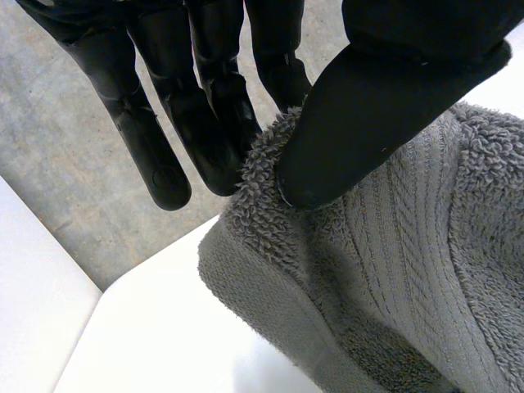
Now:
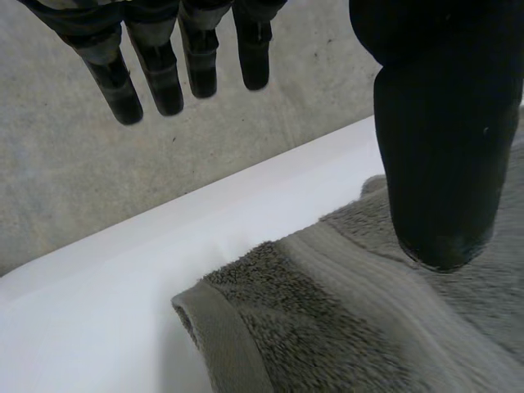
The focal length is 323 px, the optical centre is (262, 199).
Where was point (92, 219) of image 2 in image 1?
[171, 229]
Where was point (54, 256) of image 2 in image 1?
[146, 265]
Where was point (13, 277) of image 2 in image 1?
[117, 286]
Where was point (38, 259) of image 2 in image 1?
[133, 270]
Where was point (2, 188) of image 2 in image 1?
[97, 212]
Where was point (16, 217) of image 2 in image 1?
[111, 235]
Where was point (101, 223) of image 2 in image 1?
[179, 231]
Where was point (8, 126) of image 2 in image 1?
[94, 158]
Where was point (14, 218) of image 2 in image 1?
[109, 236]
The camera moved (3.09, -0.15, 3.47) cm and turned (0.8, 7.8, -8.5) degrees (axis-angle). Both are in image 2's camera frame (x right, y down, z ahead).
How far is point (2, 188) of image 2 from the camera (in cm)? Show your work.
Same point in image 1: (97, 212)
Lens distortion: small
Corrected for the turn = (97, 212) rotated by (-0.8, -7.8, 8.5) degrees = (37, 188)
Shift in x = 37 − 2 = 35 px
Pixels from centre = 37 − 262 = -225 px
Depth = (focal length × move right − pixels from centre × move ahead) / shift = (323 × 3.09 − (-225) × 3.47) / 35 = (998.07 − (-780.75)) / 35 = 1778.82 / 35 = 50.8 cm
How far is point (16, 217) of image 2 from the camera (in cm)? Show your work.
Same point in image 1: (111, 235)
Lens distortion: small
Corrected for the turn = (111, 235) rotated by (-0.8, -7.8, 8.5) degrees = (49, 215)
Shift in x = 49 − 16 = 33 px
Pixels from centre = 49 − 262 = -213 px
Depth = (focal length × move right − pixels from centre × move ahead) / shift = (323 × 3.09 − (-213) × 3.47) / 33 = (998.07 − (-739.11)) / 33 = 1737.18 / 33 = 52.6 cm
